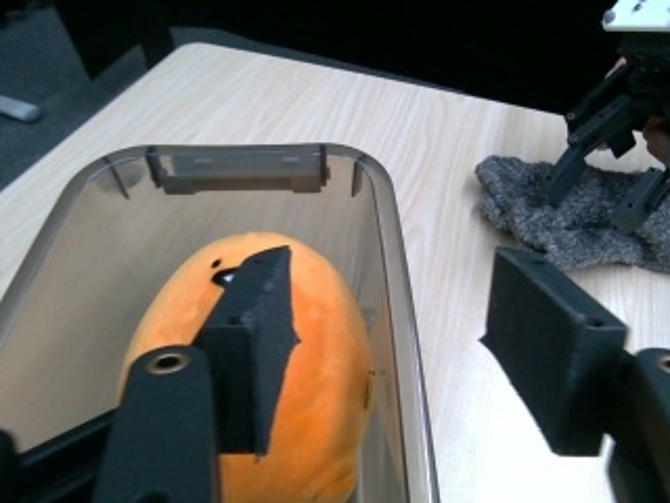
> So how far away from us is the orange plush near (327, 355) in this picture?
Around 0.210 m
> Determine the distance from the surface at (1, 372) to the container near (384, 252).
Around 0.157 m
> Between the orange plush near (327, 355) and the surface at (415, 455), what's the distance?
Around 0.072 m
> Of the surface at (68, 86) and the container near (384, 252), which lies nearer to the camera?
The container near (384, 252)
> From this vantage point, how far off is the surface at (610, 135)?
Around 0.326 m
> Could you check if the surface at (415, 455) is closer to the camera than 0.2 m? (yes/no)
Yes
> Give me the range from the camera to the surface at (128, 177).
Around 0.251 m
